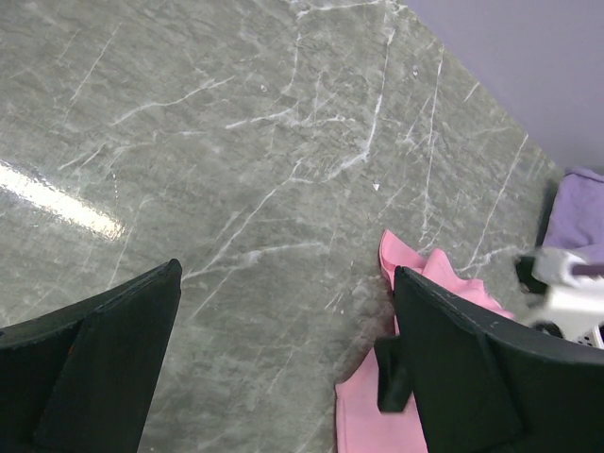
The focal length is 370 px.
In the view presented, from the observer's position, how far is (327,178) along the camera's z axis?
0.422m

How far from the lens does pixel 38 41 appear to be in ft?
0.963

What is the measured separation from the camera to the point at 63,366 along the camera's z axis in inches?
3.05

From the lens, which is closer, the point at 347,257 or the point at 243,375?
the point at 243,375

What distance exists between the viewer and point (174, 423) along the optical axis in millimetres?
308

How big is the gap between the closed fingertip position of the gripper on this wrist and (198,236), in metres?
0.209

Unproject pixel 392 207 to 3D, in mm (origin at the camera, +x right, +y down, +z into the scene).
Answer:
(116, -28, 468)

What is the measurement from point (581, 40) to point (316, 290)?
1.651ft

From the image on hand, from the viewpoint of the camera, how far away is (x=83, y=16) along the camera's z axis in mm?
313

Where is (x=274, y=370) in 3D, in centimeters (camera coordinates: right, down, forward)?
(-2.6, 13.8, 35.9)

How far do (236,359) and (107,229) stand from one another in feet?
0.529

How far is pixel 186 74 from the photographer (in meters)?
0.353

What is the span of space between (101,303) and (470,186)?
1.835 feet

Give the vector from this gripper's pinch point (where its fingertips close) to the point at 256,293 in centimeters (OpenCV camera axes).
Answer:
(-3.7, 4.6, 21.1)

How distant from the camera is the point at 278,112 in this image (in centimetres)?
40.1

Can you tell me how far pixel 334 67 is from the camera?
45.0cm

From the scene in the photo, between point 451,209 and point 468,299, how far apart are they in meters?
0.130

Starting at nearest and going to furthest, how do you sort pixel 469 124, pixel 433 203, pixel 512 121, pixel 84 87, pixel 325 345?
pixel 84 87 < pixel 325 345 < pixel 433 203 < pixel 469 124 < pixel 512 121

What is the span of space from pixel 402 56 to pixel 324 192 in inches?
9.99

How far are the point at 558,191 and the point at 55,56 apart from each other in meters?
0.731

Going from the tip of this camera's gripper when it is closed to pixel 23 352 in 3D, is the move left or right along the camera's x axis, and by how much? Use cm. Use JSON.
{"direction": "left", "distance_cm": 4.4}

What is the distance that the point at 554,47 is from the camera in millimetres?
524

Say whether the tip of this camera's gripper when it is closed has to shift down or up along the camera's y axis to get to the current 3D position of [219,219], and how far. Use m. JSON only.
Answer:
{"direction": "up", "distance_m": 0.027}

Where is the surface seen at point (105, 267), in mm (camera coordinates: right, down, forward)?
(-158, 31, 297)

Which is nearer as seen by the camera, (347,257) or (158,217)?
(158,217)

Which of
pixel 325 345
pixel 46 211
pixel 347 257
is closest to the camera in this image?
pixel 46 211
